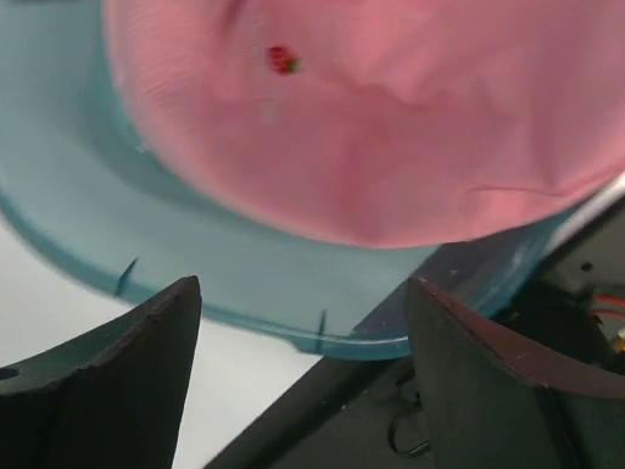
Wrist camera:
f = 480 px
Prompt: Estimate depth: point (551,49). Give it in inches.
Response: It's roughly 7.0 inches from the lens.

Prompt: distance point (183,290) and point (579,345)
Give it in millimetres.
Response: Best guess: 221 millimetres.

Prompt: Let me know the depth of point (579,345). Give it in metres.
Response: Depth: 0.254 metres.

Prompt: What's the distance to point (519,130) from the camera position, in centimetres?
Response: Roughly 18.5 centimetres.

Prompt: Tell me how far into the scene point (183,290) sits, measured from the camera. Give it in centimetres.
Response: Around 13.0 centimetres.

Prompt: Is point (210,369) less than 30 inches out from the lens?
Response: Yes.

